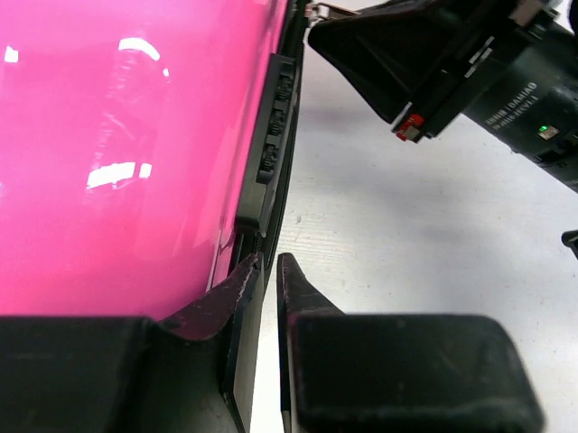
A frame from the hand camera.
Who is nearer to the camera, pixel [339, 36] or pixel [566, 333]?
[A] pixel [566, 333]
[B] pixel [339, 36]
-> B
Measure how far pixel [374, 306] and pixel [339, 36] are from each other.
[A] 9.0 in
[B] 3.3 in
[C] 5.5 in
[D] 2.0 in
-> A
Find the distance between pixel [329, 280] and the camera.
[A] 12.8 in
[B] 1.7 in
[C] 6.5 in
[D] 3.3 in
-> A
Which one is deeper in the image, pixel [360, 263] or pixel [183, 312]?
[A] pixel [360, 263]
[B] pixel [183, 312]
-> A
